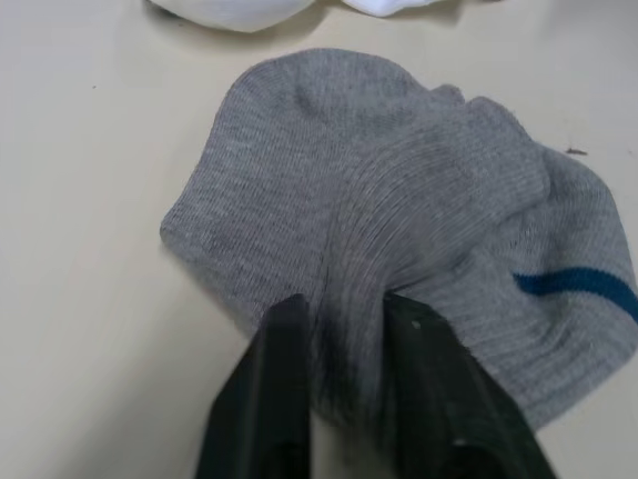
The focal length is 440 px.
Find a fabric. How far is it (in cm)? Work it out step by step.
Pixel: (347, 183)
Endpoints: (216, 118), (592, 389)
Apparent size = √((592 - 216)² + (389 - 118)²) = 463 px
Real size ≈ 11.4 cm
Depth = focal length · real size / apparent size = 440 · 11.4 / 463 = 10.8 cm
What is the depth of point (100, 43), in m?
0.163
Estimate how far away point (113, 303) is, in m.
0.106
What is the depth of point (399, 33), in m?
0.178
